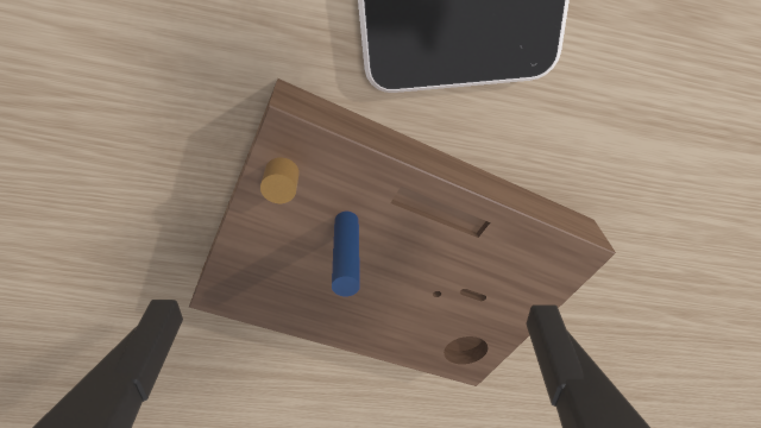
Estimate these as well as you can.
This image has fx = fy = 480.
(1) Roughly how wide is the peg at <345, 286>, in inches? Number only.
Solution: 0.4
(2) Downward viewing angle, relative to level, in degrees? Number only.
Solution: 53
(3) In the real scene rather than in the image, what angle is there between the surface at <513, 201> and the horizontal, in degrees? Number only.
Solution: 90
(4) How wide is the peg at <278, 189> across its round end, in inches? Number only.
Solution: 0.5
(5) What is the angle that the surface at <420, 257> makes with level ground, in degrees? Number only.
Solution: 0
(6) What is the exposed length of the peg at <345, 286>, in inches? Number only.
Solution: 1.4
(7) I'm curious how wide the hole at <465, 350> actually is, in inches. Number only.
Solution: 0.9
